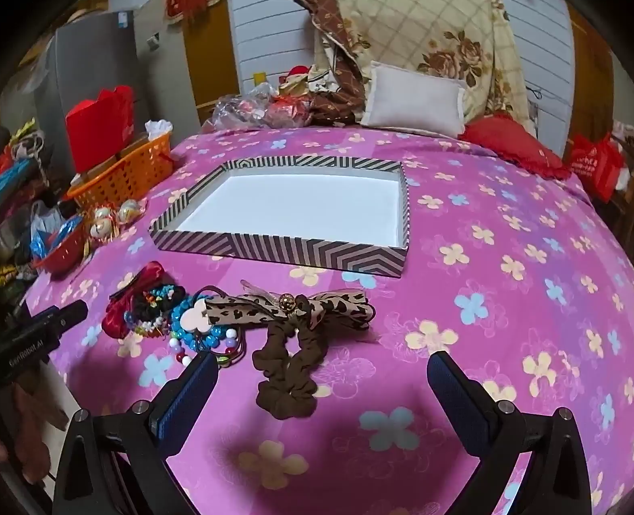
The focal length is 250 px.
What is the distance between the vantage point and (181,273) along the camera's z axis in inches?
10.48

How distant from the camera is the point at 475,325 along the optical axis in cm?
18.4

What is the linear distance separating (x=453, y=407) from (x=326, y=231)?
9.62 inches

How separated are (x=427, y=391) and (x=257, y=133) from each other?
869 mm

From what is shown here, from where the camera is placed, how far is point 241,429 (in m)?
0.138

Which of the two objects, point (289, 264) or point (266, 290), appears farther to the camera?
point (289, 264)

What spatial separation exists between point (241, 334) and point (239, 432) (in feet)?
0.266

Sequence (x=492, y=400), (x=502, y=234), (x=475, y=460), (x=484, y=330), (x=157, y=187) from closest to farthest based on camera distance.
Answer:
(x=492, y=400) < (x=475, y=460) < (x=484, y=330) < (x=502, y=234) < (x=157, y=187)

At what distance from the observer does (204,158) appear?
60.6 cm

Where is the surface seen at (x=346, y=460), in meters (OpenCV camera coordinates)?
(0.019, 0.129, 0.119)

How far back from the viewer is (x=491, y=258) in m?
0.247

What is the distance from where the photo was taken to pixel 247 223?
1.072ft

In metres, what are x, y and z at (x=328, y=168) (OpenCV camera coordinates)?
(0.019, -0.153, 0.406)

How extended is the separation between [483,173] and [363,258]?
43.8cm

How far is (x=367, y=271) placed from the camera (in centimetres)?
23.8

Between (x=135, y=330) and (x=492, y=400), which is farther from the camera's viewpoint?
(x=135, y=330)

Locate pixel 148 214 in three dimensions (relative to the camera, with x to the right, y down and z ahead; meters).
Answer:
(-0.330, -0.093, 0.405)

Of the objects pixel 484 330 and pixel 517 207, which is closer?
pixel 484 330

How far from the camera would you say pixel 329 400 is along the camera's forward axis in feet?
0.502

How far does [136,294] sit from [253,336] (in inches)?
5.90

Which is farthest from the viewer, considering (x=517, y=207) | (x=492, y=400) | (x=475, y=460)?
(x=517, y=207)

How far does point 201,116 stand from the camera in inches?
48.97

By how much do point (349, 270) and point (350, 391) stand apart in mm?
121
